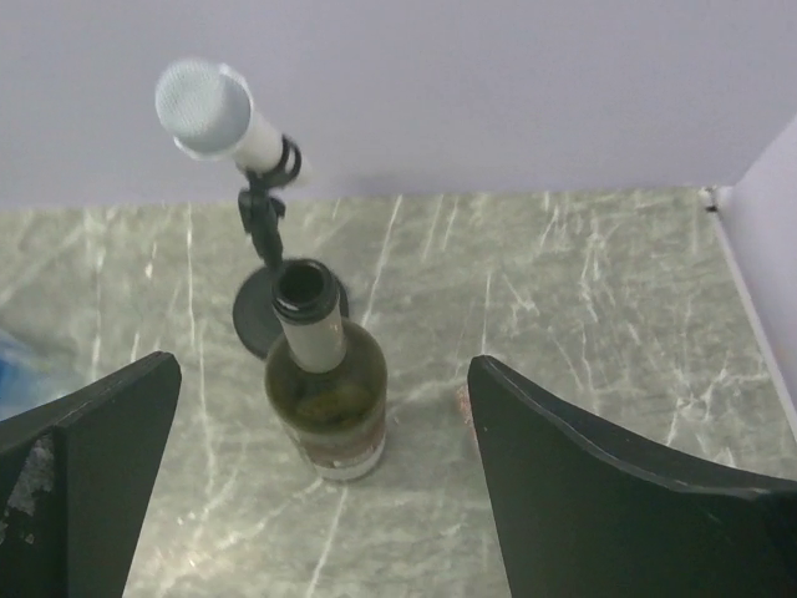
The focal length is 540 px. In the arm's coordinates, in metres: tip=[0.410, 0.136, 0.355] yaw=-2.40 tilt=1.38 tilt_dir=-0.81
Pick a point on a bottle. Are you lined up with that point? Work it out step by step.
Bottle: pixel (324, 366)
Where the gripper would land if lowered straight down: (364, 519)
Offset right in the image ~ -0.012 m
Offset up in the image ~ 0.048 m
Image right, in the arm's axes = (cos(yaw), sin(yaw)) = (cos(-2.40), sin(-2.40)) = (-0.737, -0.675)
Image up, in the arm's axes = (-sin(yaw), cos(yaw)) = (0.675, -0.737)
Move = offset right * image right + offset up * image up = -0.012 * (-0.737, -0.675) + 0.048 * (0.675, -0.737) = (0.041, -0.027) m
Goal = tip + move = (0.410, 0.136) + (0.041, -0.027) = (0.451, 0.109) m
Length of the move = sqrt(0.041**2 + (-0.027)**2) = 0.049 m
Lined up (within 0.02 m)? 0.049 >= 0.02, so no
